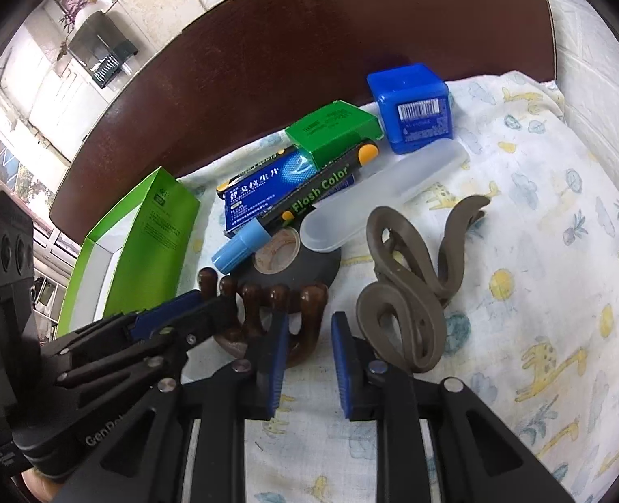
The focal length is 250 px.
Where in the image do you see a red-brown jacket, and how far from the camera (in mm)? red-brown jacket not found
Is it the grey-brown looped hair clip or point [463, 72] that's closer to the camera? grey-brown looped hair clip
